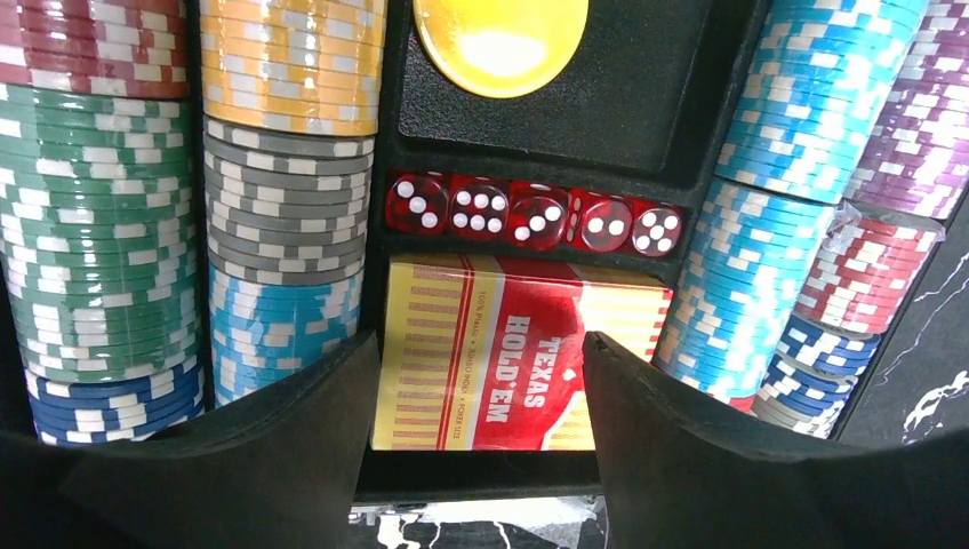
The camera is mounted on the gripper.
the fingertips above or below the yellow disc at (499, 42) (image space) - Below.
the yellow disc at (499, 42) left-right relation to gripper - Right.
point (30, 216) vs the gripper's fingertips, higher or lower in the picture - Higher.
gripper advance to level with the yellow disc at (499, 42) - 5.7 cm.
